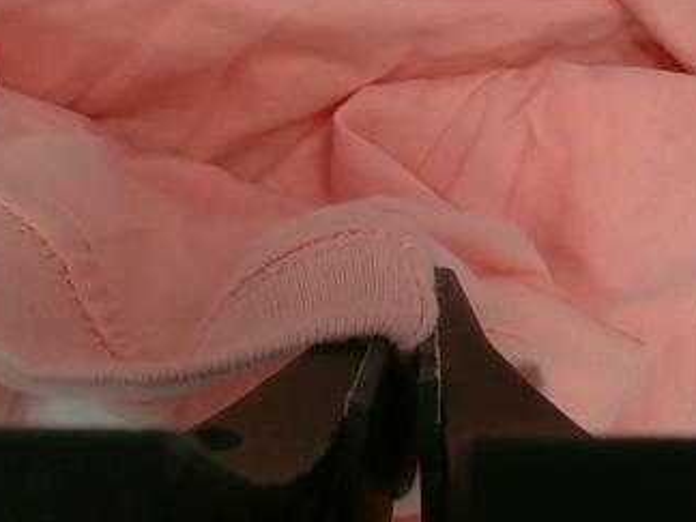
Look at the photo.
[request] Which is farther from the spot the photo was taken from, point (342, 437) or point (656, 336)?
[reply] Point (656, 336) is the more distant one.
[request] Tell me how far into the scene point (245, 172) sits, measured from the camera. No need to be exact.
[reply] The depth is 237 millimetres.
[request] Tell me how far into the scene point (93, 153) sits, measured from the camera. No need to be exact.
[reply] I'd say 196 millimetres.
